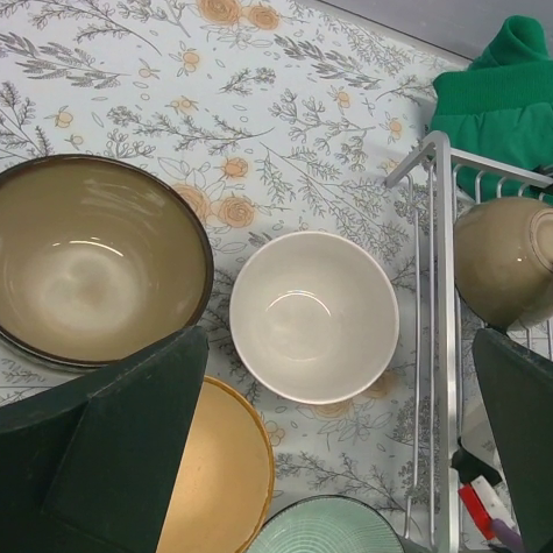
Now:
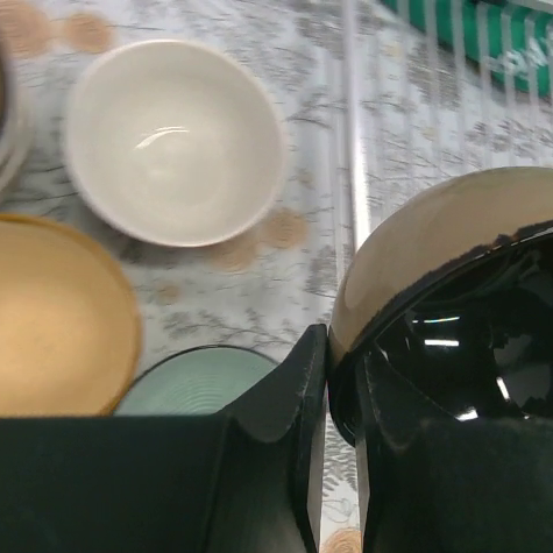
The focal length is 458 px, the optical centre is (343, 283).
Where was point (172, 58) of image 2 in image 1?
[313, 244]
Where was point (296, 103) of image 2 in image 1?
[392, 270]
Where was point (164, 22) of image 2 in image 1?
[293, 204]
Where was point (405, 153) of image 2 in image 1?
hidden
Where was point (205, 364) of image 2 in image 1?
[320, 512]
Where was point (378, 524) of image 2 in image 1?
on the gripper
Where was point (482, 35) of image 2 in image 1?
hidden
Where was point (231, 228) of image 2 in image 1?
[350, 388]
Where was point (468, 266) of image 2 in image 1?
moved
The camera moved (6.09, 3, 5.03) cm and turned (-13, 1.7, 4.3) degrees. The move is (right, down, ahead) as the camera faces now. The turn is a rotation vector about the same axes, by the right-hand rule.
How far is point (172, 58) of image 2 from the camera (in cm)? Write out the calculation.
In image 1: (313, 244)
Lens distortion: small
Corrected for the turn = (313, 244) rotated by (13, -1.7, -4.3) degrees = (291, 138)
Parallax in x = 291 - 172 = 119 px
Pixels from centre = 291 - 343 = -52 px
Depth = (focal length · move right - pixels from centre · move ahead) / parallax = (458 · 6.09 - (-52) · 5.03) / 119 = (2789.22 - (-261.56)) / 119 = 3050.78 / 119 = 25.6 cm
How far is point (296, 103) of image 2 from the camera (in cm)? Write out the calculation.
In image 1: (392, 270)
Lens distortion: small
Corrected for the turn = (392, 270) rotated by (13, -1.7, -4.3) degrees = (375, 160)
Parallax in x = 375 - 296 = 79 px
Pixels from centre = 375 - 343 = 32 px
Depth = (focal length · move right - pixels from centre · move ahead) / parallax = (458 · 6.09 - 32 · 5.03) / 79 = (2789.22 - 160.96) / 79 = 2628.26 / 79 = 33.3 cm
